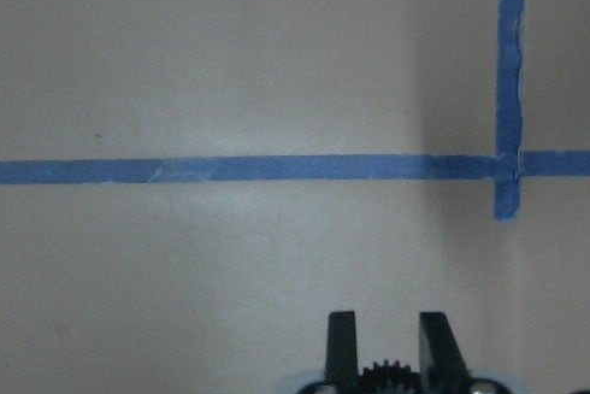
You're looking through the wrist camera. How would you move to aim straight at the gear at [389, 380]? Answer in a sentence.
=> Lining up the fingers on the gear at [389, 380] means moving them 0 millimetres right and 6 millimetres down.
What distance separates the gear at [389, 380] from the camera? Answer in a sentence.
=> The camera depth at the gear at [389, 380] is 154 millimetres.
